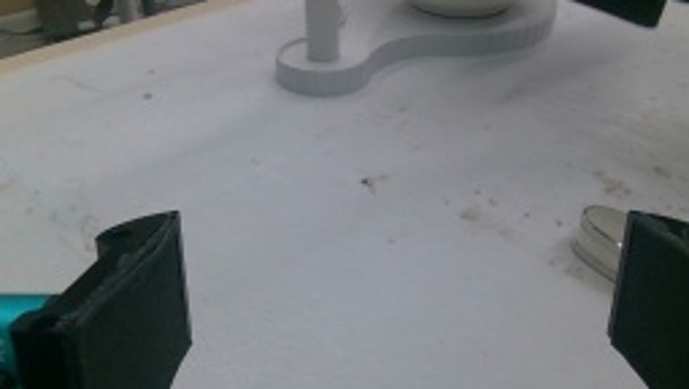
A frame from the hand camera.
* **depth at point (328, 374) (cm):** 19.1
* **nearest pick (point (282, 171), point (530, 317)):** point (530, 317)
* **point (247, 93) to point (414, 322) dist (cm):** 19.8
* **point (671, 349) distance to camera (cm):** 8.9
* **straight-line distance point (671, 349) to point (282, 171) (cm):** 21.7
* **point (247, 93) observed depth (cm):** 35.4
